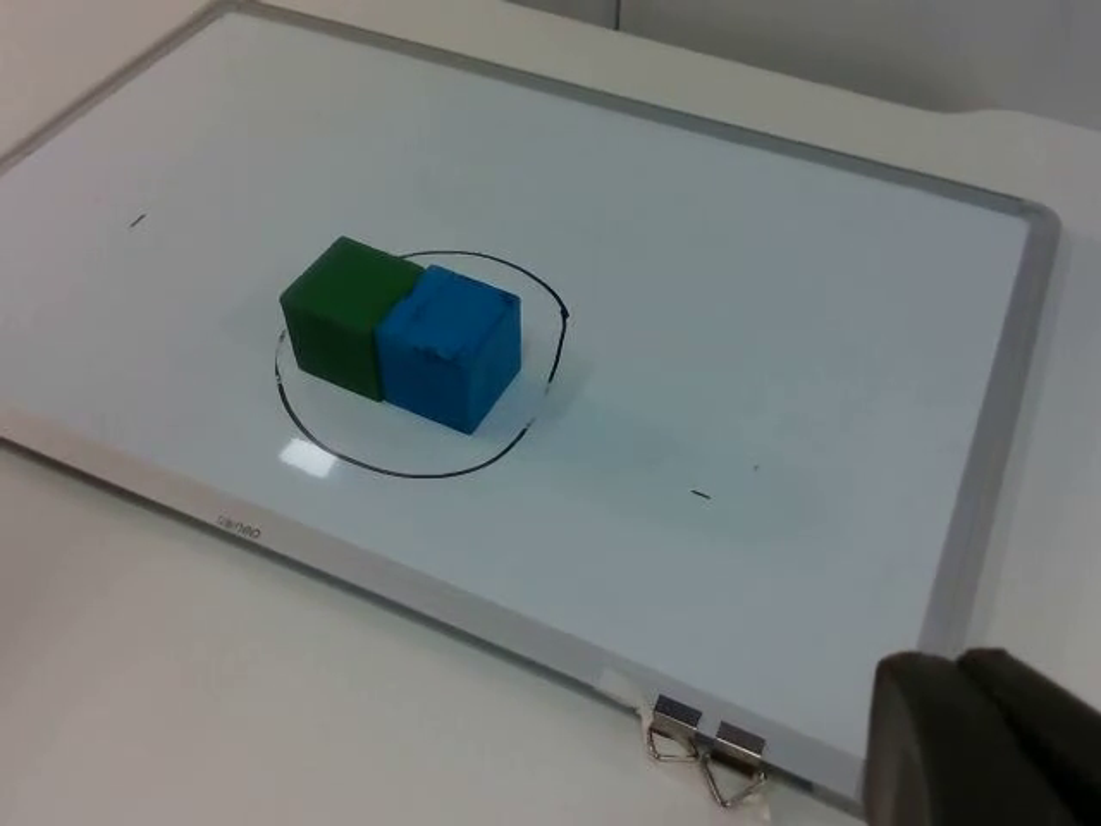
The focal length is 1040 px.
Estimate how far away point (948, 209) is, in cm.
61.7
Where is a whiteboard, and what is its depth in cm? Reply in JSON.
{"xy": [740, 503], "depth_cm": 47.6}
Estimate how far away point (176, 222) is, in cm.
60.2
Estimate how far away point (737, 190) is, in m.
0.627
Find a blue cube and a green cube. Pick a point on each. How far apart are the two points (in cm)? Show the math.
Blue cube: pixel (449, 339), depth ≈ 46.8 cm
Green cube: pixel (334, 308), depth ≈ 48.1 cm
Gap across the image ≈ 5.6 cm
Depth gap = 48.1 - 46.8 = 1.3 cm
Total distance = √(gap across the image² + depth gap²) = √(5.6² + 1.3²) = 5.7 cm
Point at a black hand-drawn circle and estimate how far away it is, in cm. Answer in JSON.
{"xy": [494, 258], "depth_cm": 58.4}
